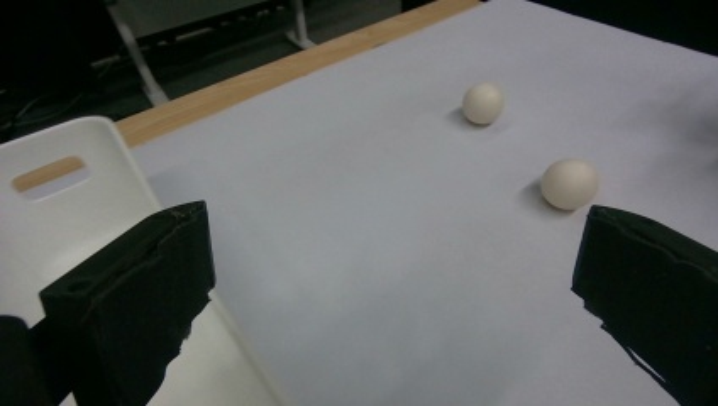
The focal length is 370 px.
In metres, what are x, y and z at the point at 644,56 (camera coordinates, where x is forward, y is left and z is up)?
(0.462, -0.361, 0.187)

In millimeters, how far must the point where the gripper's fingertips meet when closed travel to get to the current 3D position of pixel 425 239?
174

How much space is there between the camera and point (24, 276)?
0.823 ft

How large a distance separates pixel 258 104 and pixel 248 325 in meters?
0.263

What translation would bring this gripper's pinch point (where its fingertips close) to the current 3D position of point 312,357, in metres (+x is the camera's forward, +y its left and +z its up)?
(0.110, 0.038, -0.087)

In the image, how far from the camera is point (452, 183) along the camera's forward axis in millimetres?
321

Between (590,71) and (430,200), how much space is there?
0.301 m

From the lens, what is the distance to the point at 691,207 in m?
0.296

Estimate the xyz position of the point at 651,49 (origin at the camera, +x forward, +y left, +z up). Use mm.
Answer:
(472, -378, 200)

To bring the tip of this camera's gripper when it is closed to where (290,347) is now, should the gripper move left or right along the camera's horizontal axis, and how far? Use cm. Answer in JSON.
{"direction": "left", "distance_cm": 5.2}

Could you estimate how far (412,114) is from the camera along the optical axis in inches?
15.42

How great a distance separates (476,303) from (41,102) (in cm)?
204.6

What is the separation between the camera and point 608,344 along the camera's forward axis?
224 millimetres

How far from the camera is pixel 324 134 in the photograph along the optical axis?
37.2cm

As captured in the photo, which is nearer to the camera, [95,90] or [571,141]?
[571,141]

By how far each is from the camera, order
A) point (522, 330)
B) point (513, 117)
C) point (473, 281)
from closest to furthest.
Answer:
point (522, 330)
point (473, 281)
point (513, 117)

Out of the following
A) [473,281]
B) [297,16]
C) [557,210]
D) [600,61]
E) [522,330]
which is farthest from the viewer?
[297,16]

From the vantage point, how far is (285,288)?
256 millimetres

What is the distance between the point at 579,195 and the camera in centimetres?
27.2

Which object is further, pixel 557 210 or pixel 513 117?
pixel 513 117

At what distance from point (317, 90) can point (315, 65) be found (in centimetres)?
10.7

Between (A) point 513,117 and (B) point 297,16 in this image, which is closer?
(A) point 513,117

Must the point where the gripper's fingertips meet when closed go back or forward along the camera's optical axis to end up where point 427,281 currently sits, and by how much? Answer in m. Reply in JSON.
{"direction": "forward", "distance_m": 0.143}

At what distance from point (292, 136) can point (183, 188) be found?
11.4 cm

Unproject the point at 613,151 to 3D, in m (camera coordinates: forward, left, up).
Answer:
(0.344, -0.240, 0.050)

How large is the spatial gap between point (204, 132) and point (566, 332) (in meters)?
0.363

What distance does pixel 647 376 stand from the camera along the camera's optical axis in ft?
0.697
